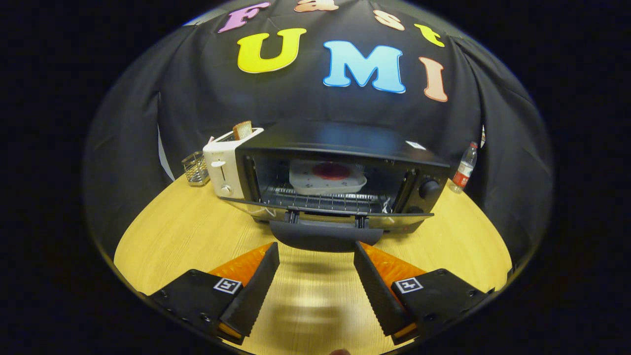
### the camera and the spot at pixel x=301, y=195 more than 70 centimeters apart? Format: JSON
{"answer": false}

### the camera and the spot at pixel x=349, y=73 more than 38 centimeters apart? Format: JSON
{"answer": true}

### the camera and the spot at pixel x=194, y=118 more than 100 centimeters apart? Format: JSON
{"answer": false}

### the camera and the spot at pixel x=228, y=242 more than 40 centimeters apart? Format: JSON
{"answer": false}

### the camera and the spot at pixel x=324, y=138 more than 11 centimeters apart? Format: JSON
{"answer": true}

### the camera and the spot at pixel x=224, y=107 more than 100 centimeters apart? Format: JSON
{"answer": false}

